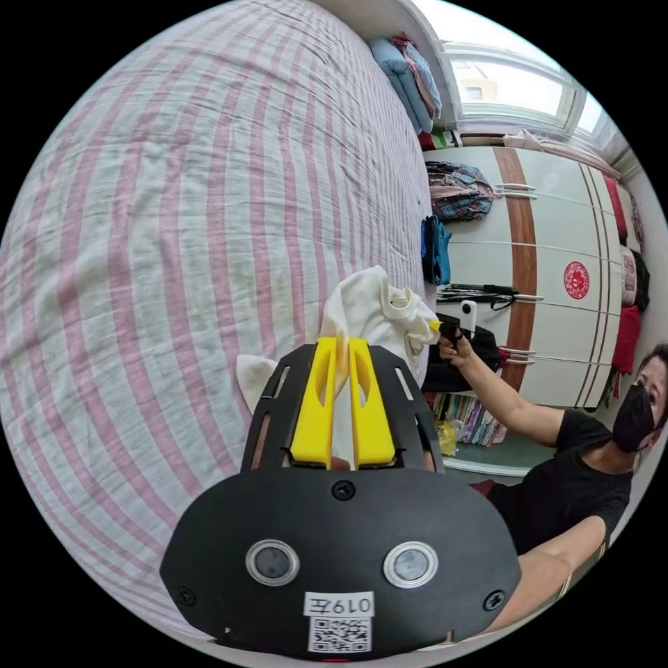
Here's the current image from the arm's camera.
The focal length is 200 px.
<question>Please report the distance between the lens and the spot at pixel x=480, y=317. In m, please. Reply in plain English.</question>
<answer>From where the picture was taken, the spot at pixel x=480, y=317 is about 1.885 m away.</answer>
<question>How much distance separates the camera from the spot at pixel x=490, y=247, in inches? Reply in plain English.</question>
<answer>From the lens, the spot at pixel x=490, y=247 is about 63.5 in away.</answer>
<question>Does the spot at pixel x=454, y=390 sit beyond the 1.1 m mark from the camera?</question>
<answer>yes</answer>
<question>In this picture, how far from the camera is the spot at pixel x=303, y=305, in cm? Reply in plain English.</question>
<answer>The distance from the camera to the spot at pixel x=303, y=305 is 24.6 cm.</answer>
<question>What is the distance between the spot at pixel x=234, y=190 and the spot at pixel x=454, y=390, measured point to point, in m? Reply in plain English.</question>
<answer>Measured point to point, the spot at pixel x=234, y=190 and the spot at pixel x=454, y=390 are 2.555 m apart.</answer>
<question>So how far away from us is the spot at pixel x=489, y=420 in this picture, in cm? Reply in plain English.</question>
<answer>Seen from the camera, the spot at pixel x=489, y=420 lies at a depth of 217.6 cm.</answer>
